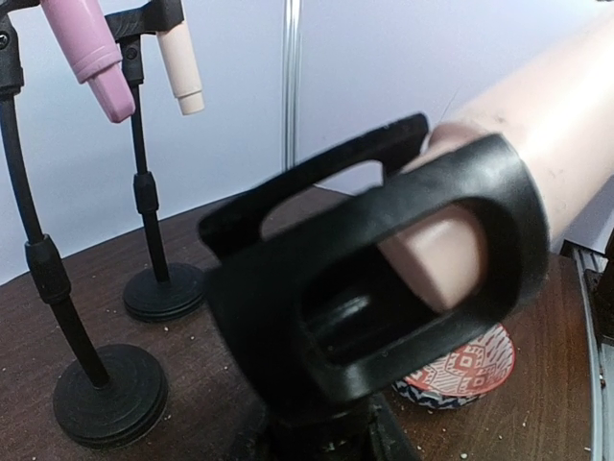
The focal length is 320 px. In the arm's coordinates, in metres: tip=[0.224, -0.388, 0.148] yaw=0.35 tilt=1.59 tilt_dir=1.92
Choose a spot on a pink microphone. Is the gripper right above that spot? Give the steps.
Pink microphone: pixel (78, 23)
Where the gripper would land: below the picture
Gap right in the picture: about -0.142 m
Gap up in the picture: about 0.093 m
Picture right, in the arm's axes = (cos(yaw), sin(yaw)) = (cos(0.35), sin(0.35)) = (0.939, 0.343)
Picture up, in the arm's axes = (-sin(yaw), cos(yaw)) = (-0.343, 0.939)
Move = gap right * picture right + gap up * picture up = -0.142 * (0.939, 0.343) + 0.093 * (-0.343, 0.939) = (-0.165, 0.039) m
Goal = tip + move = (0.224, -0.388) + (-0.165, 0.039) = (0.059, -0.349) m
Length of the move = sqrt((-0.165)^2 + 0.039^2) = 0.170 m
Lined up (within 0.02 m)? 0.170 >= 0.02, so no
